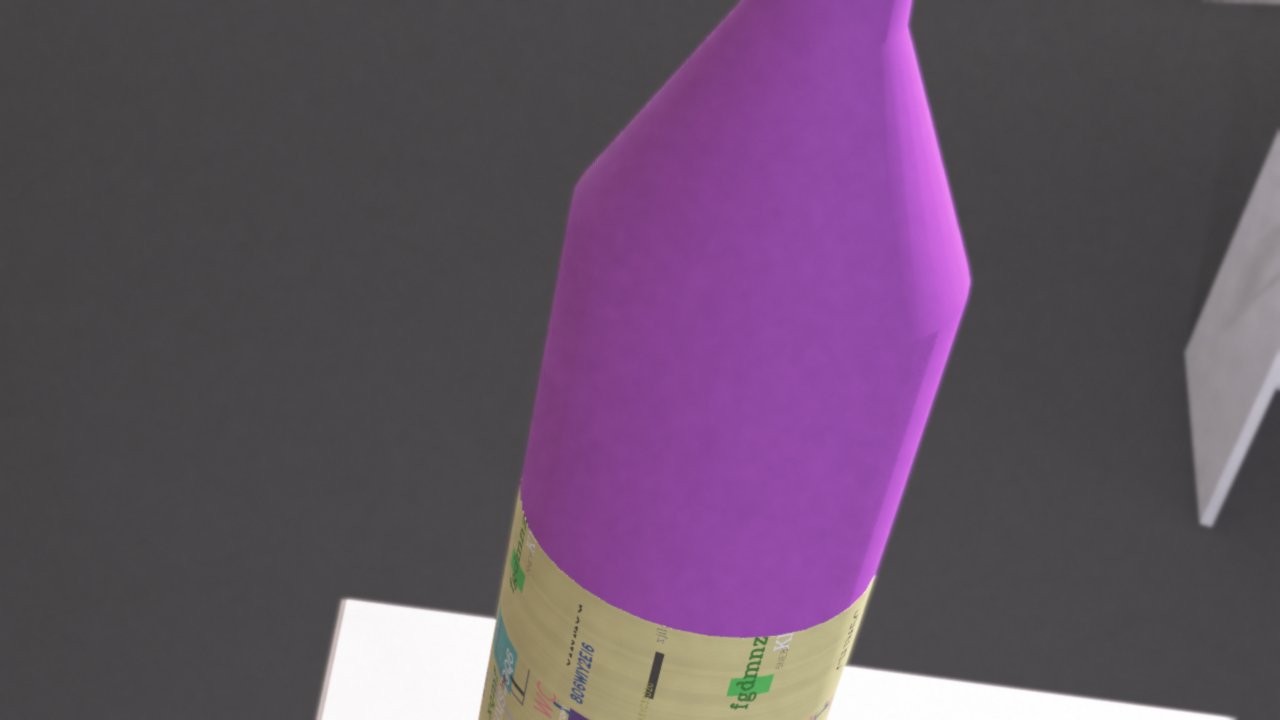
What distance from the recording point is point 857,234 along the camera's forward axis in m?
0.347

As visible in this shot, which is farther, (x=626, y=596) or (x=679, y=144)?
(x=626, y=596)

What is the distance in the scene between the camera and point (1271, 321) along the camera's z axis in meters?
2.059

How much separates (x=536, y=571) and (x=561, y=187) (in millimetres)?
2164

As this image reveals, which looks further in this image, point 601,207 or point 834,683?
point 834,683

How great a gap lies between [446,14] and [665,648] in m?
2.686

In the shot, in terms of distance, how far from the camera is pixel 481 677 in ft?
1.918

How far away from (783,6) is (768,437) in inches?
3.38

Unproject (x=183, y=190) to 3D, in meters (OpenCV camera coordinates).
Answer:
(-0.607, -0.226, 2.353)

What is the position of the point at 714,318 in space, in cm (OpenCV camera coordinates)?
(1.5, -0.8, 34.7)

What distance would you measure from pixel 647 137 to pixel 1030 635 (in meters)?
1.635

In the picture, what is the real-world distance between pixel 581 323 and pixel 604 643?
0.076 m

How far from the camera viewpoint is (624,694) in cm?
40.2

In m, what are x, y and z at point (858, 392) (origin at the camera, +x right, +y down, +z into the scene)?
(0.044, 0.007, 0.358)

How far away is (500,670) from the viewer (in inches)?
17.11

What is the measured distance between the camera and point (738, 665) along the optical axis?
15.56 inches

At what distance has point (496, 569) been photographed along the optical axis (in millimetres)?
1838

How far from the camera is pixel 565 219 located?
8.114 ft

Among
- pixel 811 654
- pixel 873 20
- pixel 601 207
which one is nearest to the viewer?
pixel 873 20

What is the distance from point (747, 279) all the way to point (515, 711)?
0.141m

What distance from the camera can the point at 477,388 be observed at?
210.0cm

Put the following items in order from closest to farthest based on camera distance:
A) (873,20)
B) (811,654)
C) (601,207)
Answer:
(873,20), (601,207), (811,654)
